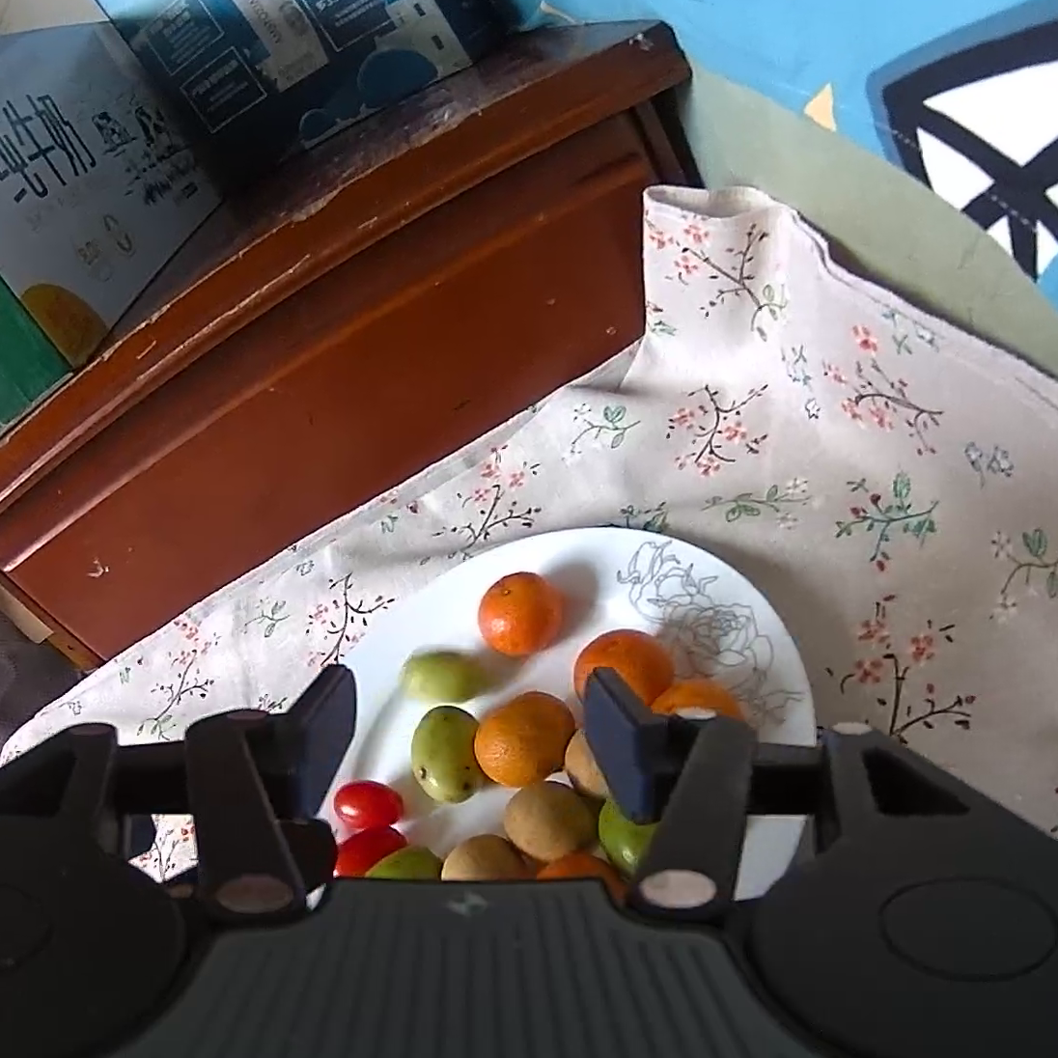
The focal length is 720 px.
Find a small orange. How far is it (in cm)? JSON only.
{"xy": [520, 606], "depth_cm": 27.2}
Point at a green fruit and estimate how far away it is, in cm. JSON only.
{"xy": [445, 767], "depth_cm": 23.9}
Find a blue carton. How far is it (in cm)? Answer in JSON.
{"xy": [284, 5], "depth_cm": 40.3}
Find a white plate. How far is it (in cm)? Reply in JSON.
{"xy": [659, 585], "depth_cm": 26.6}
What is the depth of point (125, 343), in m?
0.30
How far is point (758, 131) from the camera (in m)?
0.24
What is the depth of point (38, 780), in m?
0.07
